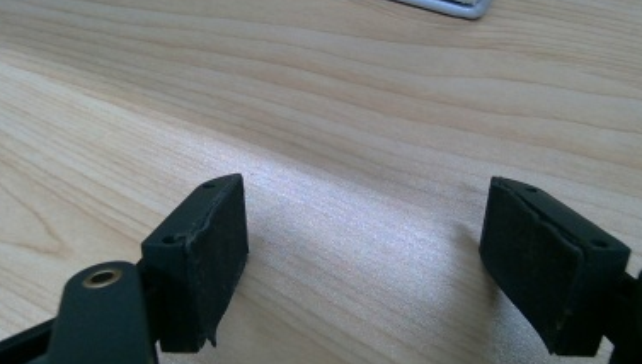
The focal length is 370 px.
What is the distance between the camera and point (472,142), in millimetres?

122 millimetres

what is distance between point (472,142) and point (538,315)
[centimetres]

6.6 centimetres

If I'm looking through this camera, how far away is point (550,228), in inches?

2.6 inches

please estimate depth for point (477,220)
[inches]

4.3 inches

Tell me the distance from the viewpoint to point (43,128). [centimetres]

13.0 centimetres

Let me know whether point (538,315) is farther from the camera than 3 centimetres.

Yes

